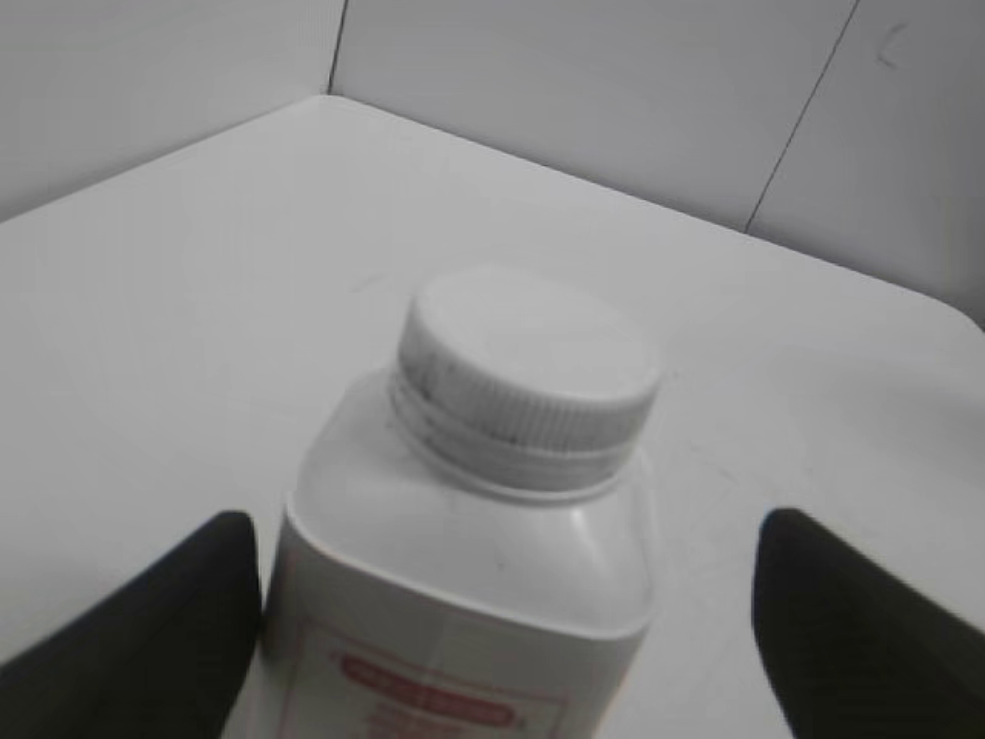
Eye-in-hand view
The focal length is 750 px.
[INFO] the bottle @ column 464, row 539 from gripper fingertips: 1 inch
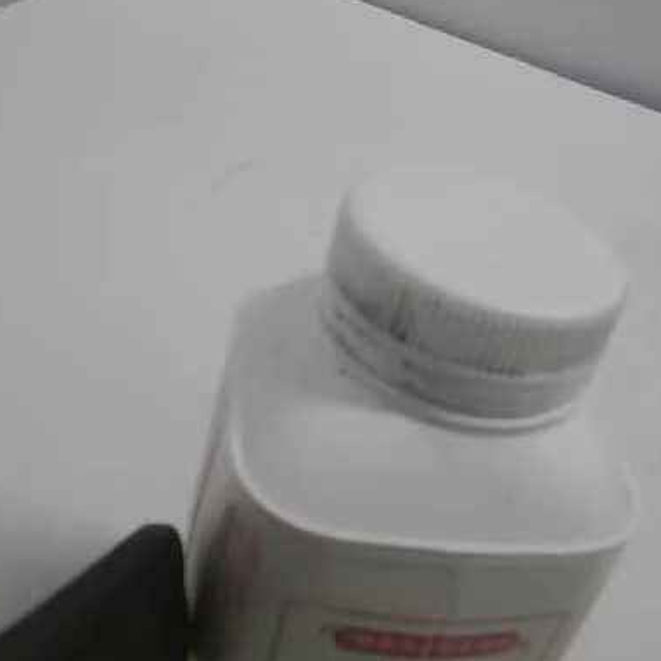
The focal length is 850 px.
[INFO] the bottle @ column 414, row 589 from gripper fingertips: 1 inch
